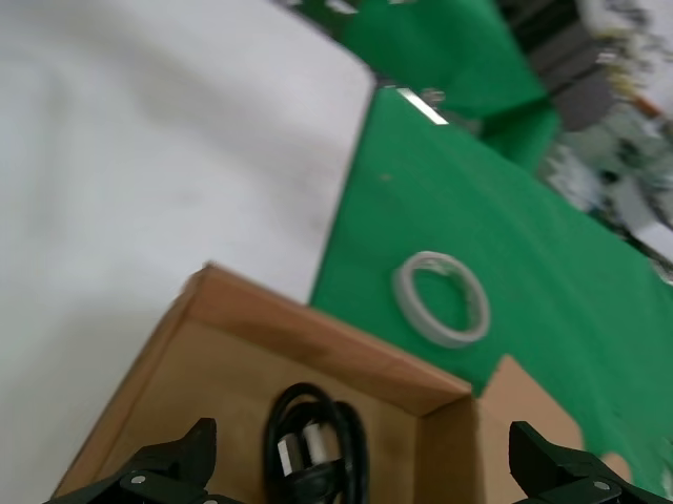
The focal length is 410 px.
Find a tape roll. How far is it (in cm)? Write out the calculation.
Location: (452, 338)
Endpoints: (419, 253), (465, 346)
Size in pixels = √((465 − 419)² + (346 − 253)²) = 104 px
Physical size ≈ 9.0 cm
Depth = focal length × physical size ÷ size in pixels = 410 × 9.0 ÷ 104 = 35.5 cm
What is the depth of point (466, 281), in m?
0.392
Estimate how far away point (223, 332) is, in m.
0.251
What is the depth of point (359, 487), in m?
0.207
